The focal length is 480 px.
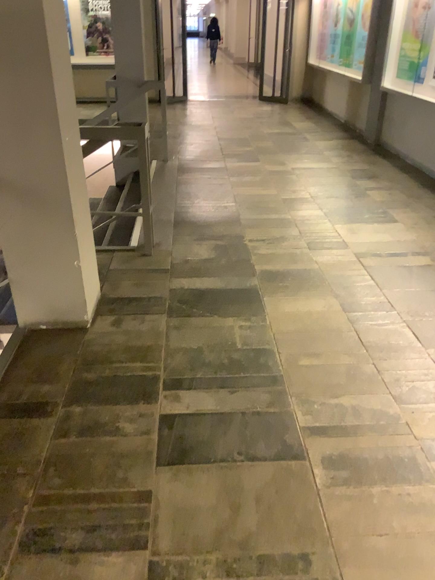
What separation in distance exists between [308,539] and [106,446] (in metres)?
0.83

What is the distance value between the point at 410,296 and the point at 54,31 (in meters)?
2.40

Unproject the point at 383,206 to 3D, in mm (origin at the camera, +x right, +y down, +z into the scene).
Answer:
(1569, -731, 4539)

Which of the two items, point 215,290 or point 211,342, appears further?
point 215,290

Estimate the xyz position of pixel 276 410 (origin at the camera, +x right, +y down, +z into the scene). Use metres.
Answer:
(0.26, 0.55, 2.09)

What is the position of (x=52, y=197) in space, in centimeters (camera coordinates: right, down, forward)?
(-79, -42, 231)

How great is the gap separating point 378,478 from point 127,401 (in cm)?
108

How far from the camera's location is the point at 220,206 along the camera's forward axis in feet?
14.7

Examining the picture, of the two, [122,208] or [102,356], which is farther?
[122,208]

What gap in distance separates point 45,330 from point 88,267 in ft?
1.35

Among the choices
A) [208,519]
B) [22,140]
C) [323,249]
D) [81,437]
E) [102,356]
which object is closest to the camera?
[208,519]

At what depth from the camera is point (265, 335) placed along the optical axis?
2.60 m

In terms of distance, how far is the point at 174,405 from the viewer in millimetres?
2104

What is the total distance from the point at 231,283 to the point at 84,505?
174 cm

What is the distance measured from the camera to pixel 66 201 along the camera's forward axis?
2.38 metres

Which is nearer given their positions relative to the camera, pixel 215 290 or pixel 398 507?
pixel 398 507

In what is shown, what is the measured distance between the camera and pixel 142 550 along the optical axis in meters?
1.52

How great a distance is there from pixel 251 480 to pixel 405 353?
1.16 m

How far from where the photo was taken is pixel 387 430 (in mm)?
1983

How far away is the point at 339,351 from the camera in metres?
2.49

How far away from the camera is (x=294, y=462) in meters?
1.84

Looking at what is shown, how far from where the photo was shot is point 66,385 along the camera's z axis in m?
2.22

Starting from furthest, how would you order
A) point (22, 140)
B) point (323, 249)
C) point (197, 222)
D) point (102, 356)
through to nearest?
point (197, 222), point (323, 249), point (102, 356), point (22, 140)
